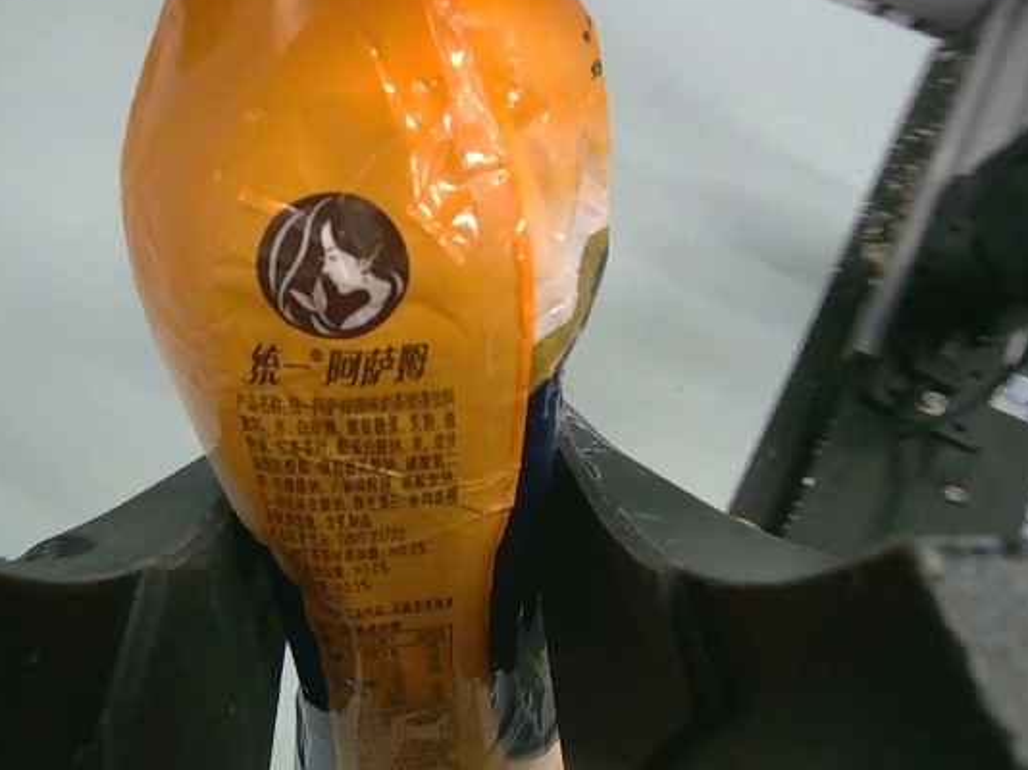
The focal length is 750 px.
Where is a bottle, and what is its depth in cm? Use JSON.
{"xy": [368, 153], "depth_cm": 7.1}
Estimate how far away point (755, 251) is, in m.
0.522
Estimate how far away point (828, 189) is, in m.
0.544
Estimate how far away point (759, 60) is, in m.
0.597
